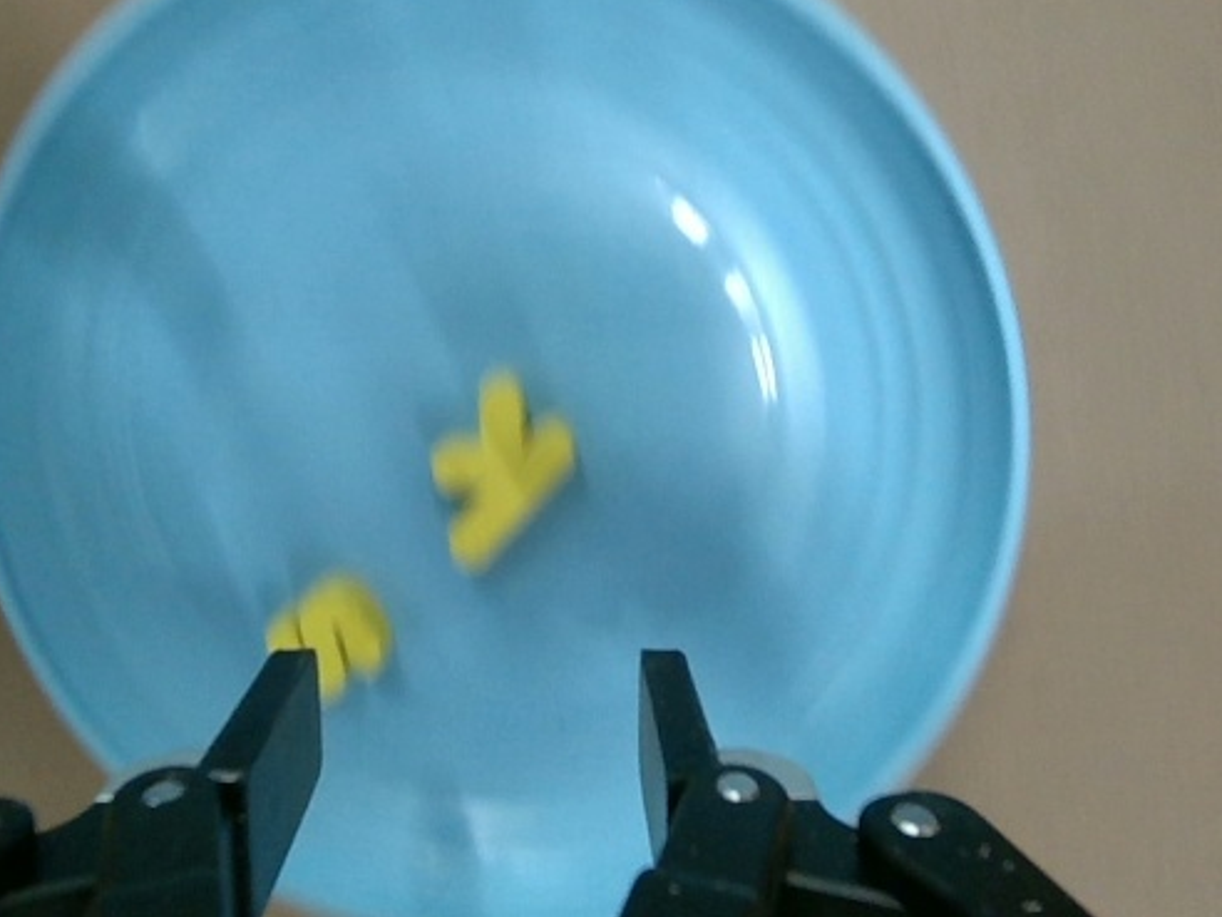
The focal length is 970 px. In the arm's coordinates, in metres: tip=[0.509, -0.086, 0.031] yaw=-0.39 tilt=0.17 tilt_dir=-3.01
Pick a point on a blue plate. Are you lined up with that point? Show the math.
Blue plate: at (229, 224)
Where the gripper would land: (512, 605)
Offset right in the image ≈ -0.055 m
Offset up in the image ≈ 0.079 m
Image right, in the arm's axes = (cos(yaw), sin(yaw)) = (cos(-0.39), sin(-0.39)) = (0.925, -0.380)
Image up, in the arm's axes = (-sin(yaw), cos(yaw)) = (0.380, 0.925)
Move = offset right × image right + offset up × image up = -0.055 × (0.925, -0.380) + 0.079 × (0.380, 0.925) = (-0.021, 0.094) m
New position = tip + move = (0.509, -0.086) + (-0.021, 0.094) = (0.488, 0.008) m
Distance to move = √((-0.021)² + 0.094²) = 0.096 m
Lined up (within 0.02 m)? 0.096 ≥ 0.02, so no
